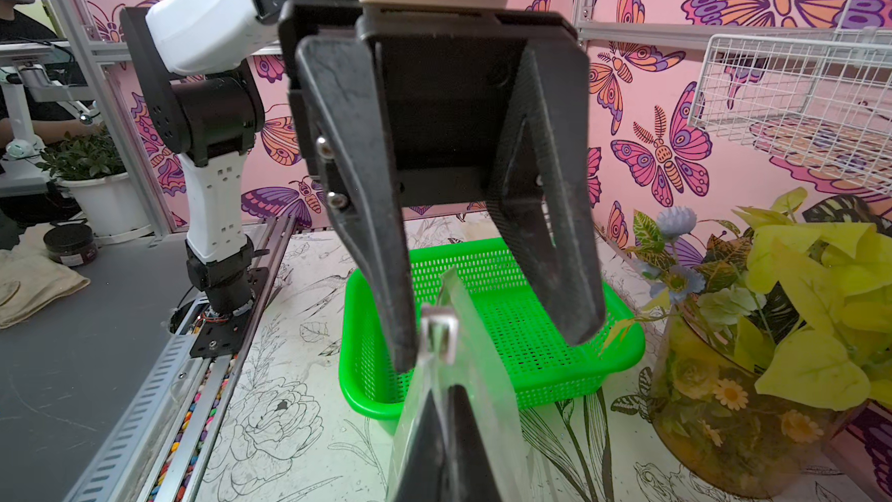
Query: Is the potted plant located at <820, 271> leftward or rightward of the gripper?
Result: right
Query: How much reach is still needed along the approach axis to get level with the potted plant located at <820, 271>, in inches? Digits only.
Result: 5.7
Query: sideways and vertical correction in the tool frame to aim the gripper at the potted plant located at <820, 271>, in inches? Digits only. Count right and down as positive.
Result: 10.6, 2.4
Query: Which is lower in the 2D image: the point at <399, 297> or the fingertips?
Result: the fingertips
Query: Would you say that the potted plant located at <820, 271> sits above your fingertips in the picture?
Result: yes
